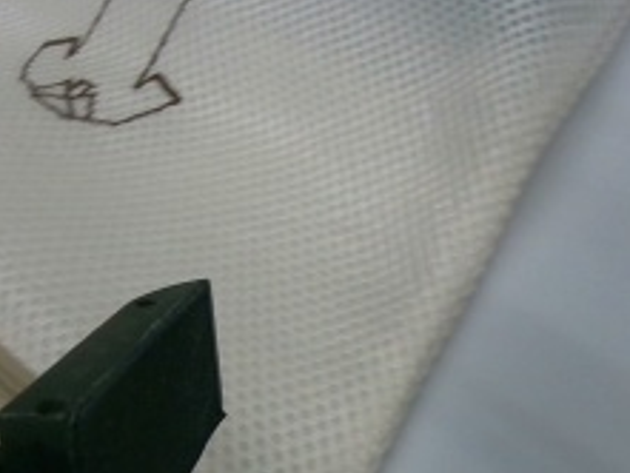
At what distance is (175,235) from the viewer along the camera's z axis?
7.70 inches

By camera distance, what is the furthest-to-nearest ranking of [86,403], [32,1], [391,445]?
[32,1], [391,445], [86,403]

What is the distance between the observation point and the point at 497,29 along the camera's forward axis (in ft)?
0.63

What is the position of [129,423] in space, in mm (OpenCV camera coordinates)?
(-22, 23, 78)

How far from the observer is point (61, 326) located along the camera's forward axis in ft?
0.61

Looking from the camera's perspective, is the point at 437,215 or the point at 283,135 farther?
the point at 283,135

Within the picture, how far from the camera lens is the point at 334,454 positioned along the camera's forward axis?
0.15 meters

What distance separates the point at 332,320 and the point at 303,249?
0.080 ft

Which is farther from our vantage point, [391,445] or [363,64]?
[363,64]

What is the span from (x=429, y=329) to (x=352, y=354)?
0.072ft

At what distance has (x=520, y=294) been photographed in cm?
16.8

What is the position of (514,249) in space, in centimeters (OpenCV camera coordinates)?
(5.8, 0.4, 17.4)

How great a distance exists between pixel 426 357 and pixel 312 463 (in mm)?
40

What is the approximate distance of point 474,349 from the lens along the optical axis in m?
0.17

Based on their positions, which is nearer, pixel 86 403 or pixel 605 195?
pixel 86 403

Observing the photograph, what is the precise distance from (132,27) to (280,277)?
0.12 metres

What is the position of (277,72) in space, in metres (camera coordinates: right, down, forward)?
(-0.011, -0.054, 0.215)

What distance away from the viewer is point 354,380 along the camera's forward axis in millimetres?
163

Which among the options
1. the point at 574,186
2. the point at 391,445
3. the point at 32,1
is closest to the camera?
the point at 391,445

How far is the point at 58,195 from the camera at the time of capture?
21.1cm

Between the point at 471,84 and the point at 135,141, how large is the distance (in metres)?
0.11

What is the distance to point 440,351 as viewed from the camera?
0.17 meters

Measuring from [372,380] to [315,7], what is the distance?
0.13 meters
